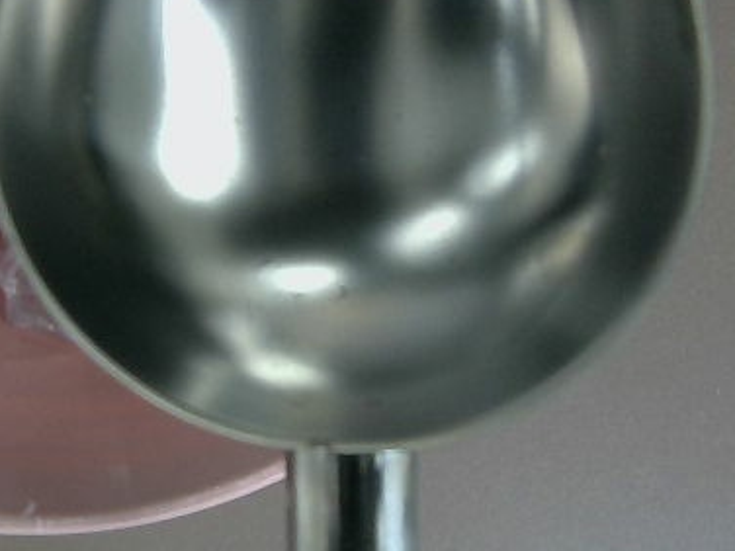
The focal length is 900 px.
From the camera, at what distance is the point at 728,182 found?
29.0 centimetres

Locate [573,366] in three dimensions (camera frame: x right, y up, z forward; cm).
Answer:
(3.0, -1.3, 13.6)

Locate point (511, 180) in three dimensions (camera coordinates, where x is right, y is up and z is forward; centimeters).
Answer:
(2.1, 1.4, 13.7)

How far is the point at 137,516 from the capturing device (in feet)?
0.54

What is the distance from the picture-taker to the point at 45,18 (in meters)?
0.12

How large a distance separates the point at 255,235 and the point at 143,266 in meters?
0.02

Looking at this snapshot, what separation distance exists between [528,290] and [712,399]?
0.19 m

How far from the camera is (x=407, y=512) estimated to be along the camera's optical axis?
0.387 feet

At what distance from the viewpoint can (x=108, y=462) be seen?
7.03 inches

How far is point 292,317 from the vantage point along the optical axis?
0.431 feet

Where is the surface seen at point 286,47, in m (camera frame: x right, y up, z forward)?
(-0.012, 0.035, 0.137)

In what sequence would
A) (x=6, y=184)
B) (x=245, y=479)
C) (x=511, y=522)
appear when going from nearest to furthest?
(x=6, y=184)
(x=245, y=479)
(x=511, y=522)

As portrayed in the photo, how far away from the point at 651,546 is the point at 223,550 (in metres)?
0.14

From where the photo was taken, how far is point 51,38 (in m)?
0.12

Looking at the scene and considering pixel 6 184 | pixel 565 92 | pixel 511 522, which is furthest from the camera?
pixel 511 522

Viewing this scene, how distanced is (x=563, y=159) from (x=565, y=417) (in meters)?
0.17

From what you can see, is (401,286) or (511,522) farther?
(511,522)

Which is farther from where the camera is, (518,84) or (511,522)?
(511,522)

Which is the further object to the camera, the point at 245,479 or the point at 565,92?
the point at 245,479

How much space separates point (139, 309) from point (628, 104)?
3.05 inches

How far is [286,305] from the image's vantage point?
0.13m

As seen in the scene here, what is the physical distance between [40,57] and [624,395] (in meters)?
0.22

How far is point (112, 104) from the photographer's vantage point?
12.9 centimetres
